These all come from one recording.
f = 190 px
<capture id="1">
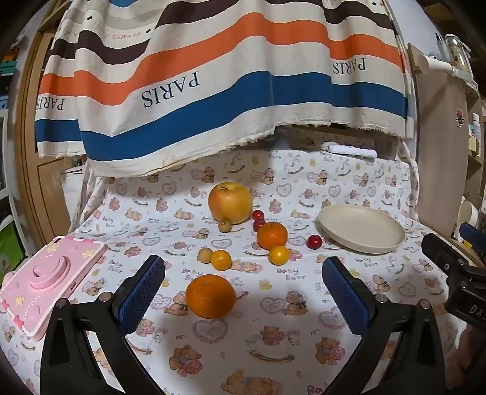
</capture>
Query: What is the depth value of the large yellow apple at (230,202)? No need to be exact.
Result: 34 centimeters.
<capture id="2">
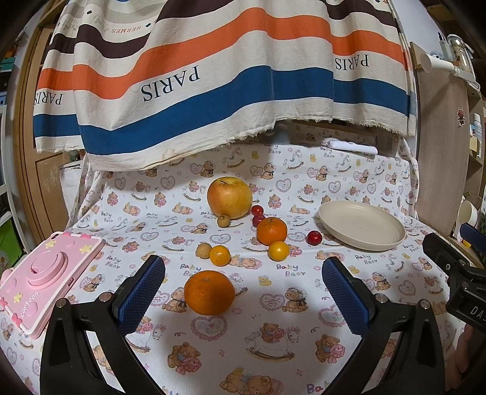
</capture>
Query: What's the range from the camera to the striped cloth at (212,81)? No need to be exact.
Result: Roughly 29 centimeters from the viewpoint.
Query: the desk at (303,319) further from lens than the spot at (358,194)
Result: no
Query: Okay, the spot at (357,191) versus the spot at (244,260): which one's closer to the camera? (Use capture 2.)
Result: Pretty sure it's the spot at (244,260).
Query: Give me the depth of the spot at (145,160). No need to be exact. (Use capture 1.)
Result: Its depth is about 32 centimeters.
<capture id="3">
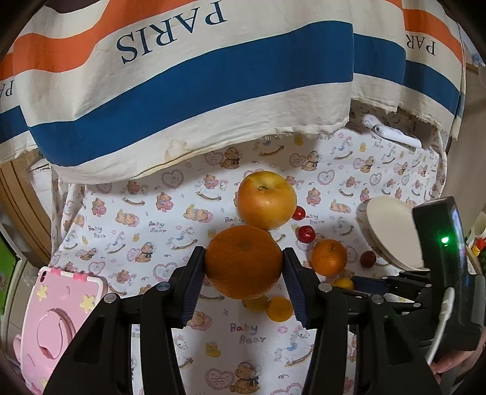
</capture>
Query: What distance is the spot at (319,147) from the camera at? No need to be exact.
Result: Maybe 27 centimeters.
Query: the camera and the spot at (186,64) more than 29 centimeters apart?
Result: no
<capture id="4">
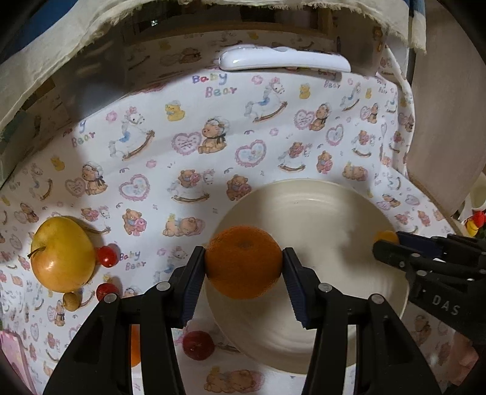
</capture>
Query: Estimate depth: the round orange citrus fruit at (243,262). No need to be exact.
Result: It's 10 centimeters away.
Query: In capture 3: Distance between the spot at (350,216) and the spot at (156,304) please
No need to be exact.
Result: The distance is about 35 centimeters.
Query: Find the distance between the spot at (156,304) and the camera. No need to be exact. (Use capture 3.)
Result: About 6 centimeters from the camera.
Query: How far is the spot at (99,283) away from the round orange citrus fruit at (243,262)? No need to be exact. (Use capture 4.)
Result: Straight line: 19 centimeters.
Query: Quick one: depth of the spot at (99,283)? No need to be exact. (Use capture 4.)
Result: Roughly 16 centimeters.
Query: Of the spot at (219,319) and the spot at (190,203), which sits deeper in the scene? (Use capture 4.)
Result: The spot at (190,203) is further.
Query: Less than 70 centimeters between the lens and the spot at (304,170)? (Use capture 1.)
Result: yes
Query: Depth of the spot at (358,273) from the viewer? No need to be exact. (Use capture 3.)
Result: The camera is 22 centimeters from the spot at (358,273).
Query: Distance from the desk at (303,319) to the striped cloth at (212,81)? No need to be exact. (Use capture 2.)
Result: approx 39 centimeters
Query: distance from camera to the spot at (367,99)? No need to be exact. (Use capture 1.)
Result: The camera is 31 centimeters from the spot at (367,99).
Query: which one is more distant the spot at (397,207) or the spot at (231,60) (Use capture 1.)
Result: The spot at (397,207).
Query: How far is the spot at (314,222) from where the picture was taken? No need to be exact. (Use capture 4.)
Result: It's 19 centimeters away.
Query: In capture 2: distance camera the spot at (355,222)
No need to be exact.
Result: It's roughly 34 centimeters from the lens.
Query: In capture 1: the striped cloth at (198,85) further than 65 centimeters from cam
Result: no
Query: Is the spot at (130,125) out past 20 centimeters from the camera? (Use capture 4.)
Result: no
